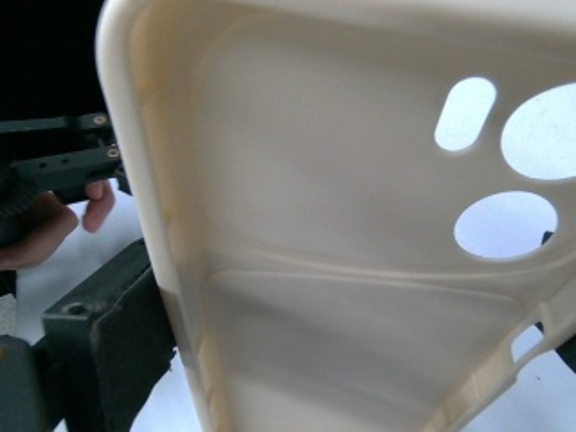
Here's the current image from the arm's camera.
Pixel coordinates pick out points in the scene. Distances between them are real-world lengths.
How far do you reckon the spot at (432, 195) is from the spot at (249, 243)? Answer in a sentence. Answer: The spot at (432, 195) and the spot at (249, 243) sit about 3.4 cm from each other.
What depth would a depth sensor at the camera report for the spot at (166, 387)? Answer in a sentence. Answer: From the viewpoint of this photo, the spot at (166, 387) is 23.5 cm away.
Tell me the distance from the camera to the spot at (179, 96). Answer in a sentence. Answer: In this image, the depth of the spot at (179, 96) is roughly 5.7 cm.
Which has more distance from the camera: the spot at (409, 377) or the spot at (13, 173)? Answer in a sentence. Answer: Between the spot at (409, 377) and the spot at (13, 173), the one that lies farther from the camera is the spot at (13, 173).
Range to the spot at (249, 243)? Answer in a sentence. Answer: Seen from the camera, the spot at (249, 243) lies at a depth of 7.4 cm.
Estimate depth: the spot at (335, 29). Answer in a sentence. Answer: The distance between the camera and the spot at (335, 29) comes out to 4.8 cm.
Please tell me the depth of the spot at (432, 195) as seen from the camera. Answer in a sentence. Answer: The camera sees the spot at (432, 195) at a depth of 6.2 cm.
